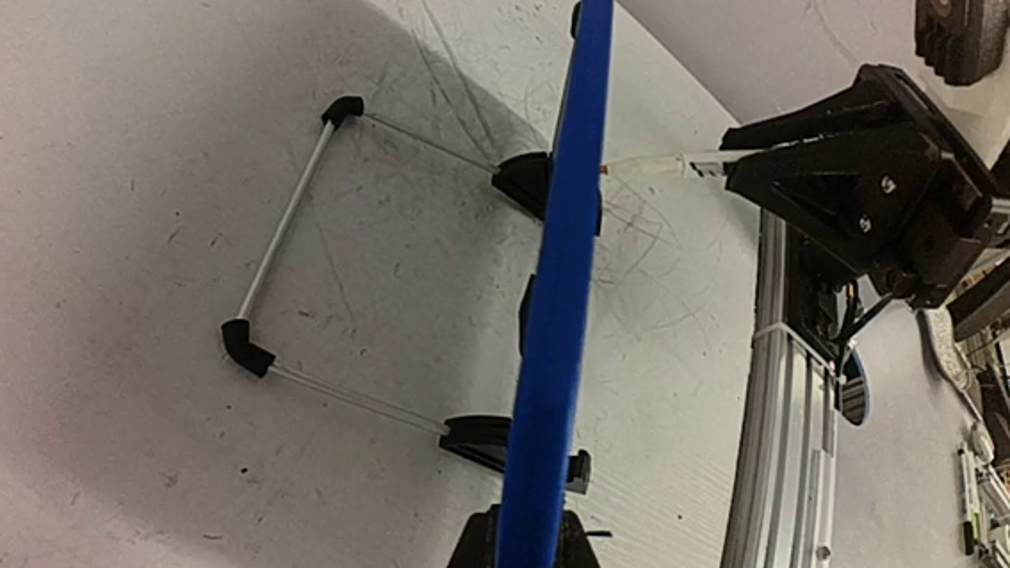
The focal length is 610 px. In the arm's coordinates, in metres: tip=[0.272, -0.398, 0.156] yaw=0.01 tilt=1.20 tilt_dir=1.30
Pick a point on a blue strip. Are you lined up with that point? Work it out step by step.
Blue strip: at (533, 476)
Where the gripper would land, going straight down: (294, 566)
Error right in the picture ≈ -0.026 m (measured in the arm's xy plane; from this camera angle, the point appears right of the landing spot)
Error up in the picture ≈ -0.001 m
Picture right, in the arm's axes = (cos(yaw), sin(yaw)) = (cos(0.01), sin(0.01)) = (1.000, 0.010)
Picture up, in the arm's axes = (-sin(yaw), cos(yaw)) = (-0.010, 1.000)
Move = error right × picture right + error up × picture up = -0.026 × (1.000, 0.010) + (-0.001) × (-0.010, 1.000) = (-0.026, -0.001) m
Target = tip + move = (0.272, -0.398) + (-0.026, -0.001) = (0.246, -0.399) m
Length of the move = √((-0.026)² + (-0.001)²) = 0.026 m
Lined up (within 0.02 m)? 0.026 ≥ 0.02, so no
